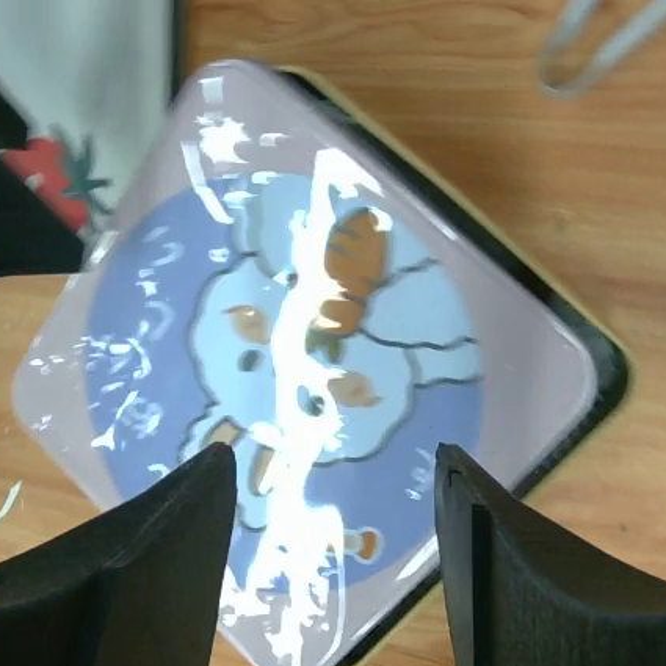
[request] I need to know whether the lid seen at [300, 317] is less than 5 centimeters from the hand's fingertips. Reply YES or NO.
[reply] NO
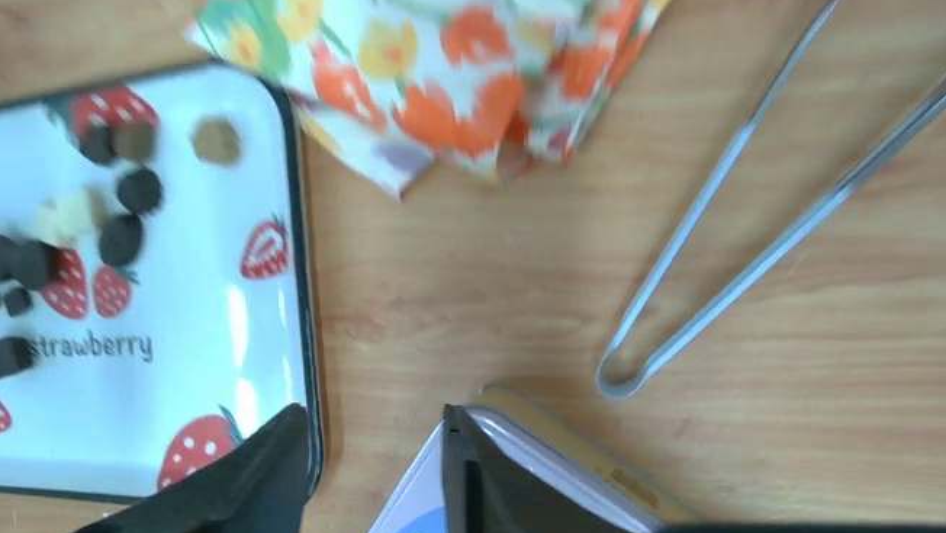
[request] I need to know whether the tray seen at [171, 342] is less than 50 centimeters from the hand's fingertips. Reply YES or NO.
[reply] YES
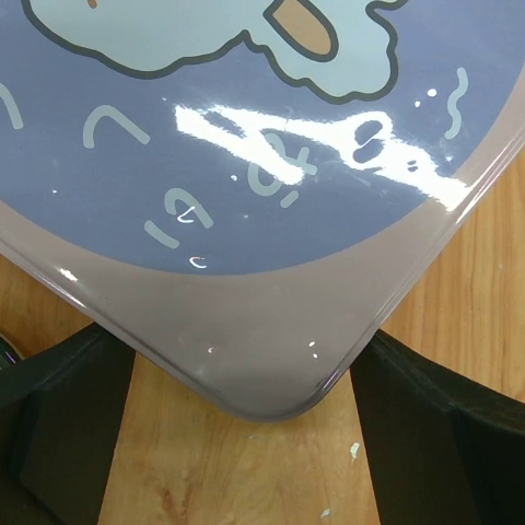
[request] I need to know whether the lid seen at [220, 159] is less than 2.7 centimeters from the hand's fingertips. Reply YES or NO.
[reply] NO
